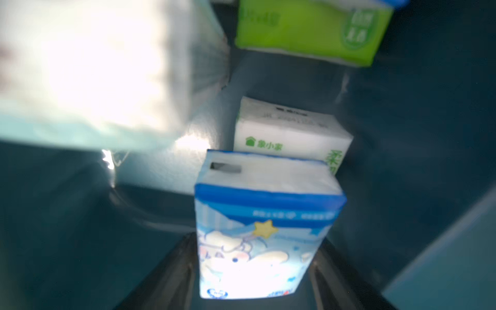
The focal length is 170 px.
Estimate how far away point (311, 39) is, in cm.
5.8
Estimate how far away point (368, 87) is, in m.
0.083
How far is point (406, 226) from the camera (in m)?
0.065
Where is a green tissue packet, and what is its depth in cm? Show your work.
Location: (305, 28)
Opposite edges: (238, 21), (381, 38)
Span in pixels = √((381 − 238)² + (38 − 21)²) = 144 px
Real span ≈ 4.9 cm
Depth = focal length × real span ÷ span in pixels = 170 × 4.9 ÷ 144 = 5.8 cm
